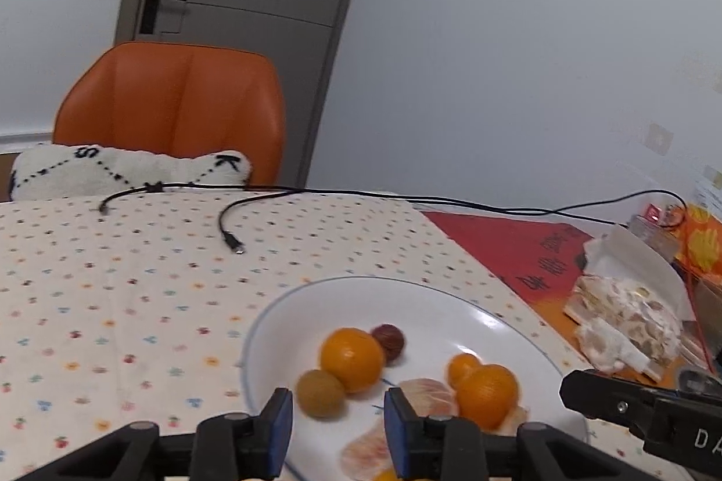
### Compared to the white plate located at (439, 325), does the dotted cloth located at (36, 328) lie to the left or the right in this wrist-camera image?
left

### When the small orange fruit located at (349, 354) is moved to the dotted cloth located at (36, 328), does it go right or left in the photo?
left

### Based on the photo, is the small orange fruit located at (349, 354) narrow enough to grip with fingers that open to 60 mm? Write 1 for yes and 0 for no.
1

